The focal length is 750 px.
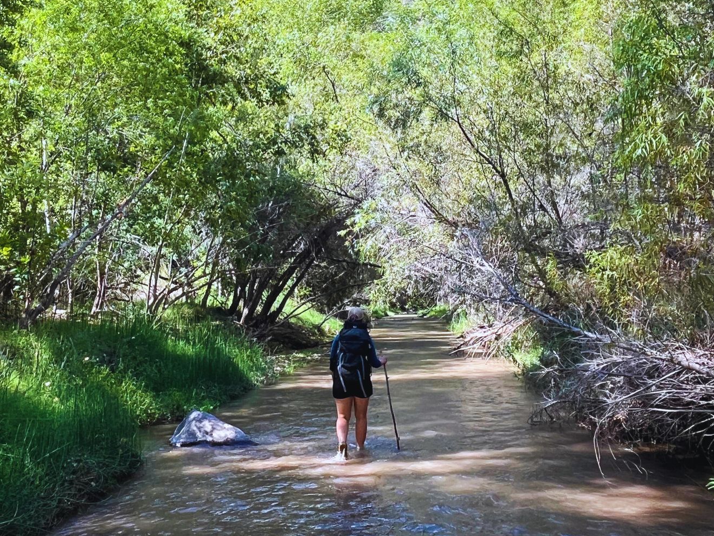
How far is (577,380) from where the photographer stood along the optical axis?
989cm

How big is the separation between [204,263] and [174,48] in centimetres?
586

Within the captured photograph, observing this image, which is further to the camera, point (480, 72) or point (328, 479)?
point (480, 72)

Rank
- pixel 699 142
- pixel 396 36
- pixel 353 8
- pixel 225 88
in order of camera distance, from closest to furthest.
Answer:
pixel 699 142, pixel 225 88, pixel 396 36, pixel 353 8

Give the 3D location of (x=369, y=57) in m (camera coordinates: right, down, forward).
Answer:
(0.49, -8.39, 29.66)

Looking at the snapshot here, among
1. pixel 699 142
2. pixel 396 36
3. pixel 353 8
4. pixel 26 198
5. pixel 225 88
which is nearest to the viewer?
pixel 699 142

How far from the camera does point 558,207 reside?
13604 mm

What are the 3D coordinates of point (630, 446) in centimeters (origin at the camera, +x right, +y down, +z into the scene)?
(351, 229, 970)

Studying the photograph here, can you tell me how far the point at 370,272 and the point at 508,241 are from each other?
27.8 feet

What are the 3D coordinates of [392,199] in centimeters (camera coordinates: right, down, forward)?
(78, -150, 1627)

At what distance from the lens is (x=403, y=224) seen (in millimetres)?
15989

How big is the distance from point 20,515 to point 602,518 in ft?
17.1

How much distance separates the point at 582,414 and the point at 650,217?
4.23 metres

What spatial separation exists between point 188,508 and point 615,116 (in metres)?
6.16

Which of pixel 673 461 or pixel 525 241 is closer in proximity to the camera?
pixel 673 461

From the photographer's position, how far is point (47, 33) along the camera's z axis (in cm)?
1186

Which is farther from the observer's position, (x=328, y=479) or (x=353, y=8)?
(x=353, y=8)

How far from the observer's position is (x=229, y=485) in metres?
8.16

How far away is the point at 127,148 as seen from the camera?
45.1ft

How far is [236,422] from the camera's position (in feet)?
39.3

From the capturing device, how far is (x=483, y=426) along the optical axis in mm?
11305

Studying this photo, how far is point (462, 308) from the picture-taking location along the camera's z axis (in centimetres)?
2189

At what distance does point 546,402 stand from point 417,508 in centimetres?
393
